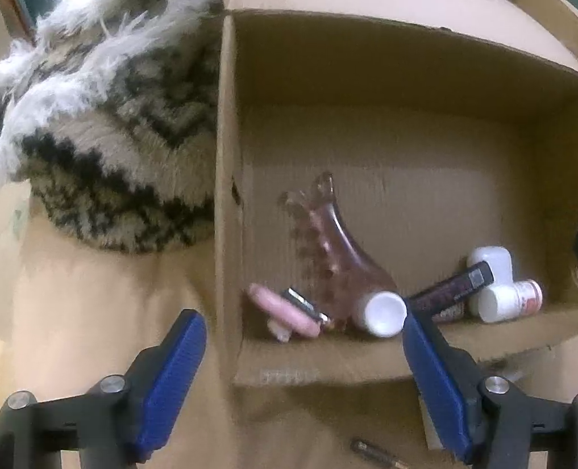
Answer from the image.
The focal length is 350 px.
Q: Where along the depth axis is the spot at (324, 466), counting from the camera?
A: ~19 centimetres
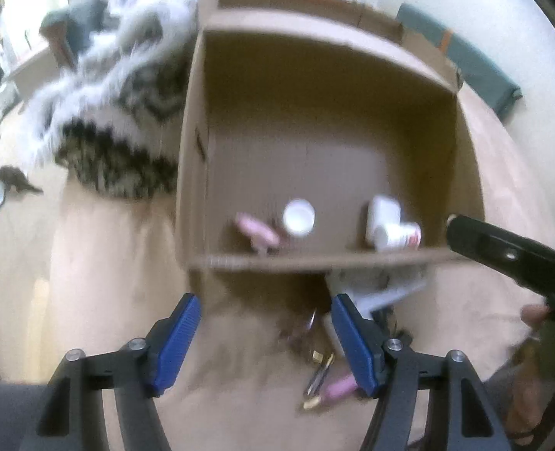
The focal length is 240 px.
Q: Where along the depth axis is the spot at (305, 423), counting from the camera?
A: ~16 centimetres
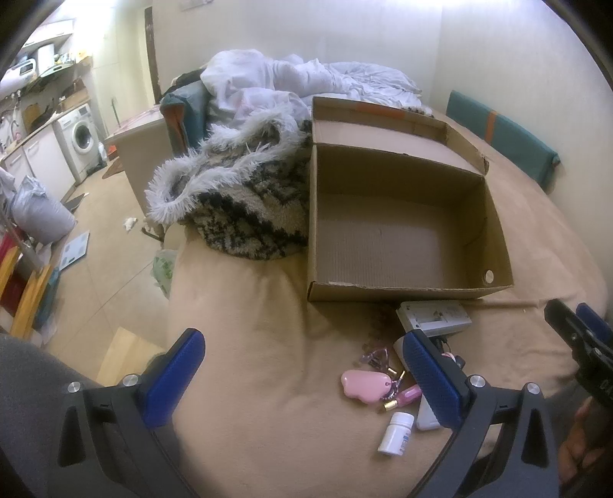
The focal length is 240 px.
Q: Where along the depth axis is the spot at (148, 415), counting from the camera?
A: ~5 centimetres
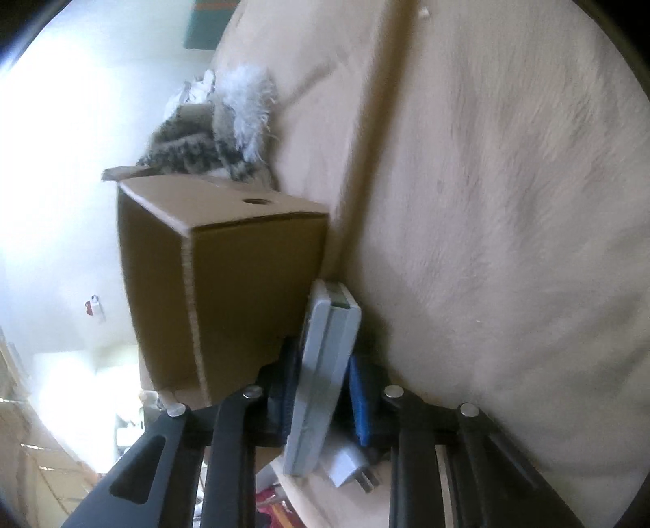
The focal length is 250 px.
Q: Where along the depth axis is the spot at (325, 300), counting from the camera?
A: ~10 centimetres
